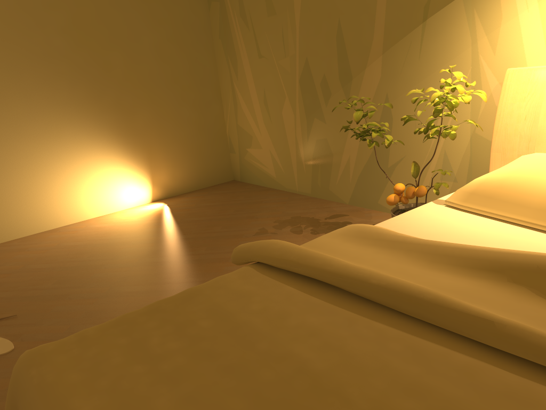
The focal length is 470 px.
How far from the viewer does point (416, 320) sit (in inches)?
43.9

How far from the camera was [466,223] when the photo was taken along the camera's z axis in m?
1.78

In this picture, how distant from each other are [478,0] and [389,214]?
4.52 feet

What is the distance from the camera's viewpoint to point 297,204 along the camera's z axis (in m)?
3.66

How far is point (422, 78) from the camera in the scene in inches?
107

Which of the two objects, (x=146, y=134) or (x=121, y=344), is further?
(x=146, y=134)

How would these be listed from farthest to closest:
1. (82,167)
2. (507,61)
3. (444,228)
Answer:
(82,167) > (507,61) > (444,228)

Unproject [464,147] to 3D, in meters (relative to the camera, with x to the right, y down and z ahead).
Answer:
(1.06, -0.32, 2.62)

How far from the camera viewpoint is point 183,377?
3.29 feet

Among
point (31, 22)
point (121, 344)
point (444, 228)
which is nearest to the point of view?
point (121, 344)

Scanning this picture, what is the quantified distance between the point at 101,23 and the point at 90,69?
1.24 ft

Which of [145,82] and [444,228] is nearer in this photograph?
[444,228]

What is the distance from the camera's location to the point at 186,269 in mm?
2675

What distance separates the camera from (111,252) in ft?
10.2

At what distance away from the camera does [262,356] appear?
3.44 ft

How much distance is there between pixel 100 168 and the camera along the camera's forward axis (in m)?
3.98

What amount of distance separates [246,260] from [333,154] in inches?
81.7

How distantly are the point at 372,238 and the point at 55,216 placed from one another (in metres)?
3.07

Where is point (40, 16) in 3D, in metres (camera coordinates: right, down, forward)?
(-1.75, -1.41, 3.55)

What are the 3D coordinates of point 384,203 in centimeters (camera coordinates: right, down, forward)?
(76, -1, 322)

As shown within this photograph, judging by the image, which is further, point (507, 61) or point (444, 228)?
point (507, 61)

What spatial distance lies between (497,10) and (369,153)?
1173 millimetres

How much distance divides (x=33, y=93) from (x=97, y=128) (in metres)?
0.53
